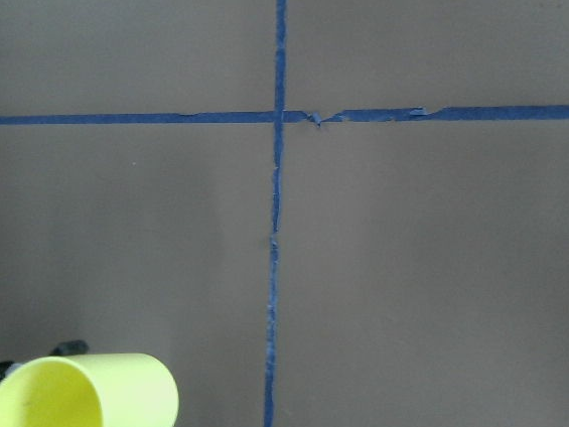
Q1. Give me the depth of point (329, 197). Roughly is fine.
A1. That's 0.40 metres.

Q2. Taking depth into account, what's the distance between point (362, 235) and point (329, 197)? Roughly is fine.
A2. Around 0.04 metres.

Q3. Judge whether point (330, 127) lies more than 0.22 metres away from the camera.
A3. yes

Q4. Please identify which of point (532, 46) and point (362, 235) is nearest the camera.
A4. Point (532, 46) is nearer.

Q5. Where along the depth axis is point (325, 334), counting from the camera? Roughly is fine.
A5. Depth: 0.40 metres.

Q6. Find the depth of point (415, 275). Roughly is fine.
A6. It's 0.37 metres away.

